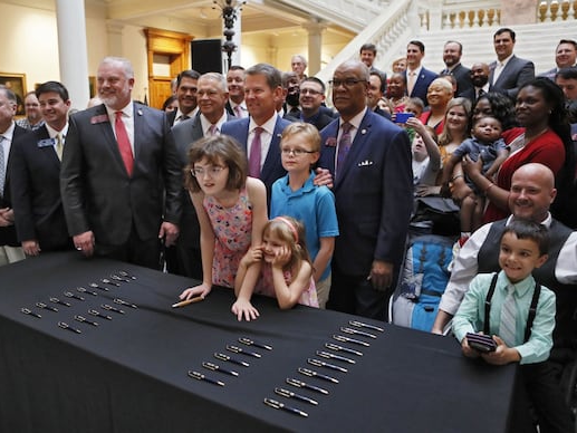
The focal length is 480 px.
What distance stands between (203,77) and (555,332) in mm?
2419

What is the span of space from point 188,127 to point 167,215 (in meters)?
0.70

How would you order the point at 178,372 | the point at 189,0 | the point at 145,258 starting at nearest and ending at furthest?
1. the point at 178,372
2. the point at 145,258
3. the point at 189,0

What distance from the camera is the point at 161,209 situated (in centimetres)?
297

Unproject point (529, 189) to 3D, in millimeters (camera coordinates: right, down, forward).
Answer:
(1024, -116, 2078)

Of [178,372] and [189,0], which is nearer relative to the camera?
[178,372]

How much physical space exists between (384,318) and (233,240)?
0.99m

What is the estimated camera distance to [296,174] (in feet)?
7.78

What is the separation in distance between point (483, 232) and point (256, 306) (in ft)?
3.62

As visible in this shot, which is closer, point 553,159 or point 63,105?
point 553,159

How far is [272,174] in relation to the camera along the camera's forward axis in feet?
8.77

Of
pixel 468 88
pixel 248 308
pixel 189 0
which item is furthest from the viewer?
pixel 189 0

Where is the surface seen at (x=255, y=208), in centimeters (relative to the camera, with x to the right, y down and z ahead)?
(-14, -4, 208)

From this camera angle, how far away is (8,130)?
3.16 meters

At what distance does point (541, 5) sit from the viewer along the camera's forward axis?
34.3 ft

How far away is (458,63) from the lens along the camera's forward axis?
5831 millimetres

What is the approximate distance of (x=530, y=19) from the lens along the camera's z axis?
34.7 ft

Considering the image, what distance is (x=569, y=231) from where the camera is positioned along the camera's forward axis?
2070 millimetres

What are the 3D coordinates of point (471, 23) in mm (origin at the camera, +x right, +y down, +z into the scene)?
(4143, -4362, 11047)

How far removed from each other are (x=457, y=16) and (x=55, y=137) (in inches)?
395

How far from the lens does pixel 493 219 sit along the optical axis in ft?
8.68

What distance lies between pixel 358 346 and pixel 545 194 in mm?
1108

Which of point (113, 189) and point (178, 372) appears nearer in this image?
point (178, 372)
